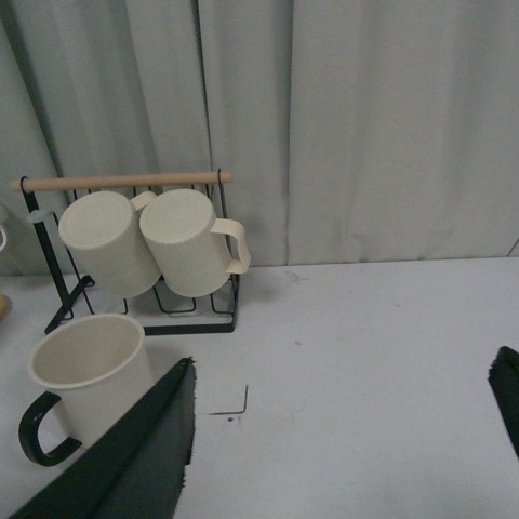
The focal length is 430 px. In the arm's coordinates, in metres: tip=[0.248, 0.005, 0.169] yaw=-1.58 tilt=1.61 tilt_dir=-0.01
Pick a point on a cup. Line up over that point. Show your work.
Cup: pixel (91, 364)
Going straight down, the gripper lands: below the image
Error right in the image ≈ -0.210 m
Error up in the image ≈ 0.246 m
Image right, in the arm's axes = (cos(yaw), sin(yaw)) = (cos(-1.58), sin(-1.58)) = (-0.009, -1.000)
Image up, in the arm's axes = (-sin(yaw), cos(yaw)) = (1.000, -0.009)
Move = error right * image right + error up * image up = -0.210 * (-0.009, -1.000) + 0.246 * (1.000, -0.009) = (0.248, 0.208) m
Target = tip + move = (0.248, 0.005) + (0.248, 0.208) = (0.496, 0.213) m
Length of the move = sqrt(0.248^2 + 0.208^2) = 0.324 m
Already lined up (within 0.02 m)? 0.324 >= 0.02, so no
